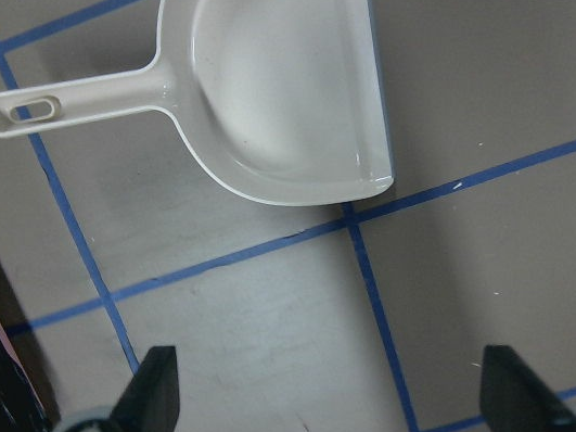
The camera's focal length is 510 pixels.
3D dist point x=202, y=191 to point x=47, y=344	21.7 cm
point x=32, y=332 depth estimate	48.7 cm
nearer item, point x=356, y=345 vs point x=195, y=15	Point x=195, y=15
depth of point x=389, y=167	43.9 cm
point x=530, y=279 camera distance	46.5 cm
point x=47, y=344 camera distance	49.0 cm
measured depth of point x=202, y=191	45.5 cm
